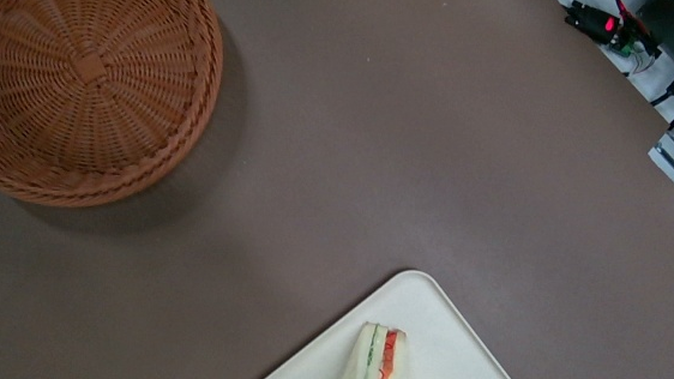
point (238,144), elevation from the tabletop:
0 millimeters.
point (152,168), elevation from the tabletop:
60 millimeters.
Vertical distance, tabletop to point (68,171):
33 millimeters.
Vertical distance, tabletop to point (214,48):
52 millimeters.
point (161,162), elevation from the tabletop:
58 millimeters.
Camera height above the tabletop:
524 millimeters.
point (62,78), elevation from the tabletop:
22 millimeters.
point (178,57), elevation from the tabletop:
25 millimeters.
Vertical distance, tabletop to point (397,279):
0 millimeters.
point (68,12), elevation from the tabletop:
24 millimeters.
